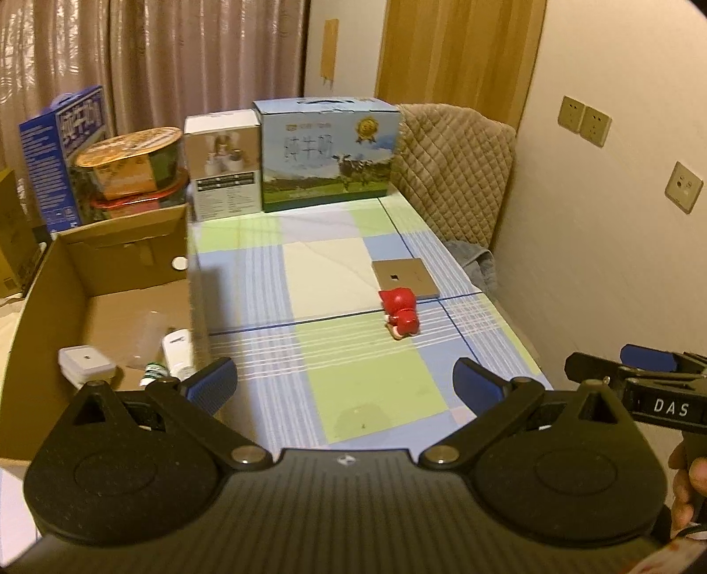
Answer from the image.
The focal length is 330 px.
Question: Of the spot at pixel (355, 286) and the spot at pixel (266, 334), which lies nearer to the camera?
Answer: Of the two, the spot at pixel (355, 286) and the spot at pixel (266, 334), the one nearest the camera is the spot at pixel (266, 334).

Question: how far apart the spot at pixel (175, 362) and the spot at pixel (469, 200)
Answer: Measured in 3D, the distance from the spot at pixel (175, 362) to the spot at pixel (469, 200) is 33 inches.

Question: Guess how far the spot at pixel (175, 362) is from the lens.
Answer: The spot at pixel (175, 362) is at a depth of 14 inches.

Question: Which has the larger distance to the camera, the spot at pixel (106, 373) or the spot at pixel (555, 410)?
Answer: Between the spot at pixel (106, 373) and the spot at pixel (555, 410), the more distant from the lens is the spot at pixel (106, 373).

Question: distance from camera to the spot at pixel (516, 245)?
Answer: The distance from the camera to the spot at pixel (516, 245) is 39 inches.

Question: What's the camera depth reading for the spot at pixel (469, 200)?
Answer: The spot at pixel (469, 200) sits 35 inches from the camera.

